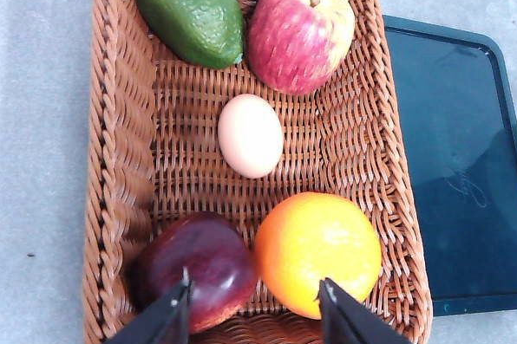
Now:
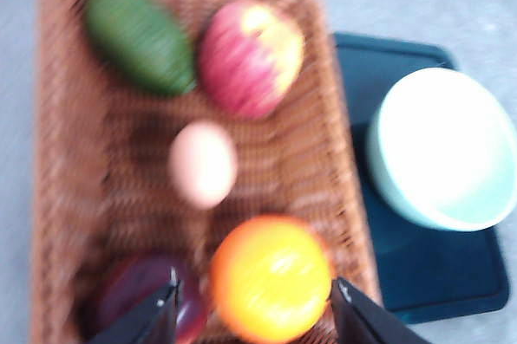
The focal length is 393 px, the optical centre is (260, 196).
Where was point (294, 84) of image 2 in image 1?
[343, 62]
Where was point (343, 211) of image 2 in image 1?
[393, 191]
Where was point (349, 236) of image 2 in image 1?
[397, 217]
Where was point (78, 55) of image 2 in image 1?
[132, 20]
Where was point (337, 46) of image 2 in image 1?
[386, 28]
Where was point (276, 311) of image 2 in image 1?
hidden
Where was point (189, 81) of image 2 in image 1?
[238, 53]
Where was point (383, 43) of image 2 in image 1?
[430, 29]
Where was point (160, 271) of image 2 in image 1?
[211, 235]
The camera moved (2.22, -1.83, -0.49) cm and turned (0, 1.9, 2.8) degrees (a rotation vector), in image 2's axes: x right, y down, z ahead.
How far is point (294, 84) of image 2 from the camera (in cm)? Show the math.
Same point in image 1: (343, 62)
Lens distortion: small
Corrected for the turn = (343, 62) rotated by (0, -1.9, -2.8) degrees = (323, 59)
Parallax in x = 323 - 294 = 29 px
Pixels from centre = 323 - 260 = 63 px
Depth = (focal length * move right - pixels from centre * move ahead) / parallax = (393 * 2.22 - 63 * (-0.49)) / 29 = (872.46 - (-30.87)) / 29 = 903.33 / 29 = 31.1 cm
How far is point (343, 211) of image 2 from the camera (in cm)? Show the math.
Same point in image 1: (393, 191)
Lens distortion: small
Corrected for the turn = (393, 191) rotated by (0, -1.9, -2.8) degrees = (378, 185)
Parallax in x = 378 - 343 = 35 px
Pixels from centre = 378 - 260 = 118 px
Depth = (focal length * move right - pixels from centre * move ahead) / parallax = (393 * 2.22 - 118 * (-0.49)) / 35 = (872.46 - (-57.82)) / 35 = 930.28 / 35 = 26.6 cm
